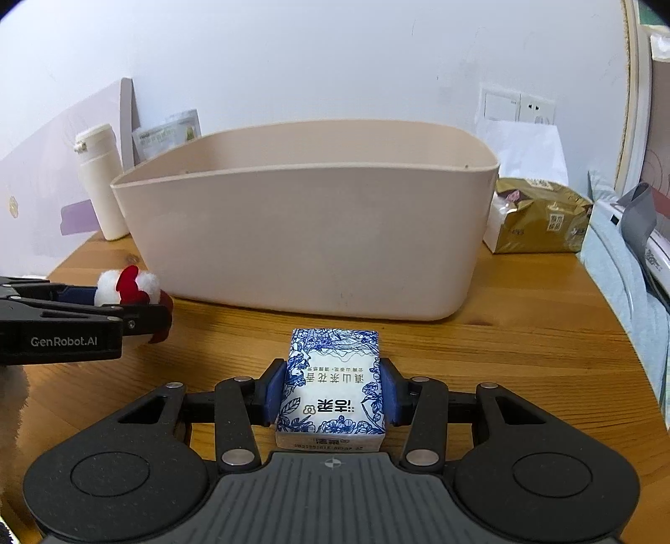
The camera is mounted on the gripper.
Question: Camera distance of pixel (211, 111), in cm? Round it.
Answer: Around 57 centimetres.

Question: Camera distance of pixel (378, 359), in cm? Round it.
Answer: Around 13 centimetres.

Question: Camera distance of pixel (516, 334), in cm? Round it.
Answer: Around 21 centimetres.

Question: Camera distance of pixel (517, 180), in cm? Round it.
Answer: Around 27 centimetres.

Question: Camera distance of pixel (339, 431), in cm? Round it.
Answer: Around 11 centimetres.

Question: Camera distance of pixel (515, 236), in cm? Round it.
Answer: Around 27 centimetres.

